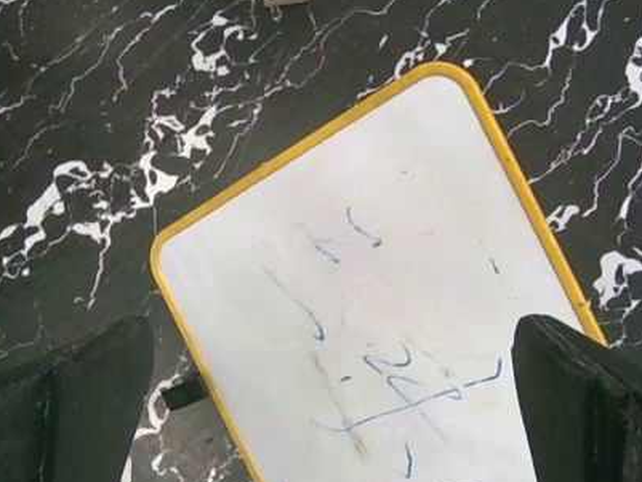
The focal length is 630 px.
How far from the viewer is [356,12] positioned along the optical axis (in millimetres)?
424

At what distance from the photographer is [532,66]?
0.426m

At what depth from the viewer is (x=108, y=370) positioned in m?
0.124

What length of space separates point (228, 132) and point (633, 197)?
276 mm

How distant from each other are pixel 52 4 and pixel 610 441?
428 millimetres

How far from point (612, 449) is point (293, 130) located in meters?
0.343

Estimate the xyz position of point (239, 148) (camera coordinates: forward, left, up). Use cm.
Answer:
(40.9, 5.1, 5.9)

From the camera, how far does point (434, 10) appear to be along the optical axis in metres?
0.427

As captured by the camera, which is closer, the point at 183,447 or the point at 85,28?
the point at 183,447

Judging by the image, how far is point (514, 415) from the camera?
284 mm

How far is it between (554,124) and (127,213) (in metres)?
0.287

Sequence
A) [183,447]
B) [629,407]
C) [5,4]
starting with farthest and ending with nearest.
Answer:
[5,4] > [183,447] > [629,407]

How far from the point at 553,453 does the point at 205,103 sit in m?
0.342

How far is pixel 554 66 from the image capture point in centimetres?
42.6

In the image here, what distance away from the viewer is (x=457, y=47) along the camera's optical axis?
16.71 inches

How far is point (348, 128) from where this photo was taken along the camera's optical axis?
30.0 centimetres

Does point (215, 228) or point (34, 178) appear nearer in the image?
point (215, 228)

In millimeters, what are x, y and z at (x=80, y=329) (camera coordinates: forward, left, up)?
(391, 145, -54)

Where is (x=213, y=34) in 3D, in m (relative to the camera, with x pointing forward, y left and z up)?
(0.417, 0.069, 0.134)

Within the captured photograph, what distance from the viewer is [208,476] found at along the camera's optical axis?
38.4 cm

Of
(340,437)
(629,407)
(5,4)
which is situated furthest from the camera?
(5,4)

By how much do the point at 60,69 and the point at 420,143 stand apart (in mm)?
251

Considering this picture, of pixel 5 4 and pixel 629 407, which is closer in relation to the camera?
pixel 629 407
